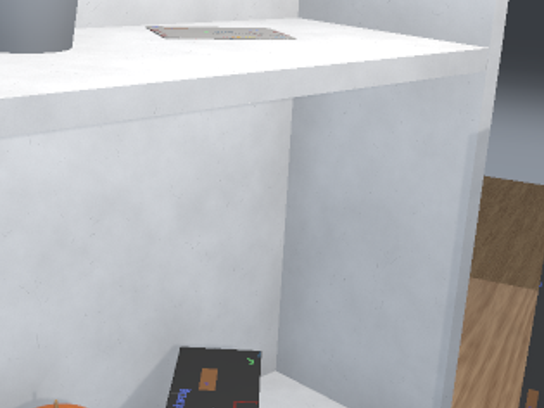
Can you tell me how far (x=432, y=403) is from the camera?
676mm

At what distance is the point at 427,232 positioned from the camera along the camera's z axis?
652mm

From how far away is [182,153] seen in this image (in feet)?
2.148

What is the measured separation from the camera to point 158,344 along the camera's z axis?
0.685 meters

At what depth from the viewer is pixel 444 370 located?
0.662 metres

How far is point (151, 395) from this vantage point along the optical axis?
693 millimetres

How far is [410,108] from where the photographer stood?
645 mm

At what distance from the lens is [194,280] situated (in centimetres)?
69.6
